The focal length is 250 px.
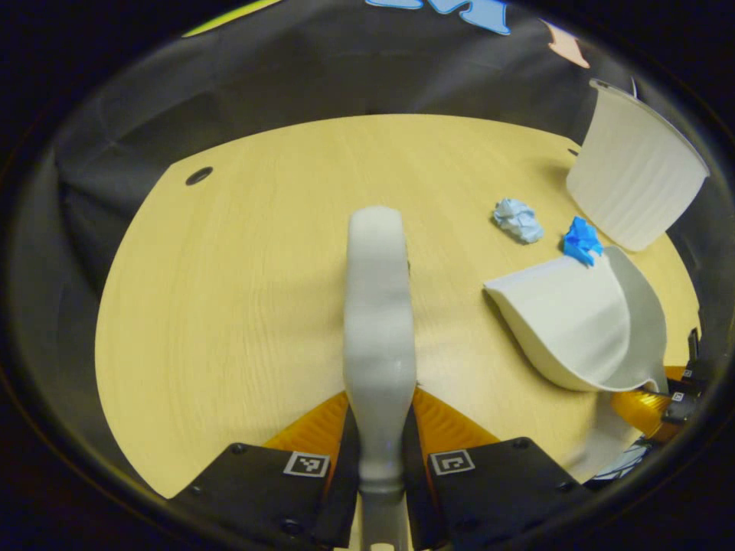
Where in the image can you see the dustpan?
(576, 321)

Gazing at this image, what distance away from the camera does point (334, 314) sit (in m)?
0.192

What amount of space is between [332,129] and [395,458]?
0.501 metres

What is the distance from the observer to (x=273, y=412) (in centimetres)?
15.1

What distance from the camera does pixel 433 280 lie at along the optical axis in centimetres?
20.6

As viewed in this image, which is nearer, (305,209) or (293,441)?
(293,441)

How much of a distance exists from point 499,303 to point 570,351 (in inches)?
3.29

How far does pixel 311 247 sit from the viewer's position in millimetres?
227

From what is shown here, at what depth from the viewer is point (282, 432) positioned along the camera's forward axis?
0.275 feet

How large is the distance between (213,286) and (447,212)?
0.258 meters

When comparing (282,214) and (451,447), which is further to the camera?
(282,214)

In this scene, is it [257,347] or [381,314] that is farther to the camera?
[257,347]

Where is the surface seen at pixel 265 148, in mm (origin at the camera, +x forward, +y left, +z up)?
(349, 181, 252)

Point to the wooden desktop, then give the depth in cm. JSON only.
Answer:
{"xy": [247, 291], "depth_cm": 20.5}

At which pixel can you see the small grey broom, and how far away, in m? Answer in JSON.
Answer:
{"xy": [378, 306], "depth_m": 0.122}

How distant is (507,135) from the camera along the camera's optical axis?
0.382 meters

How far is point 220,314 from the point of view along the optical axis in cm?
19.3

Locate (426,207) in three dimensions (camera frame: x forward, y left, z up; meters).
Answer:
(0.251, -0.063, 0.084)

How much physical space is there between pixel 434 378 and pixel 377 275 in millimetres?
103

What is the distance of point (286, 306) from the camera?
197 millimetres

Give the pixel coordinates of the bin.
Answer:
(634,180)
